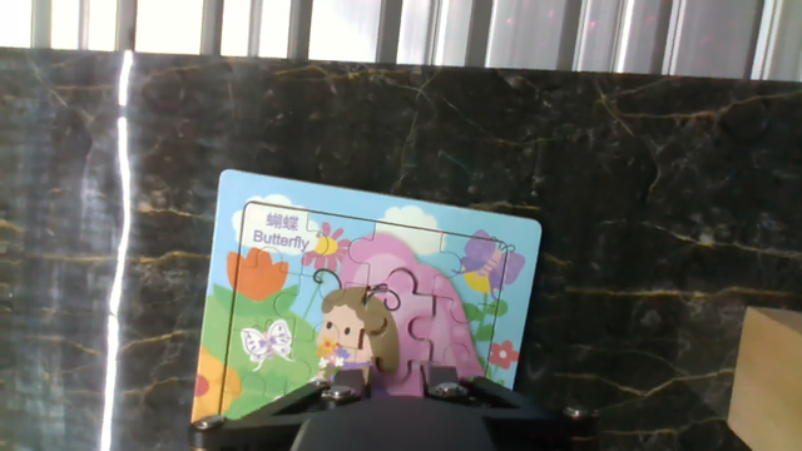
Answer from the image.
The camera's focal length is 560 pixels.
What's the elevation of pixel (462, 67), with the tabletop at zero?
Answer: 0 mm.
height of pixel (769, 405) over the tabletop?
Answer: 28 mm.
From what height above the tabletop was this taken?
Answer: 258 mm.
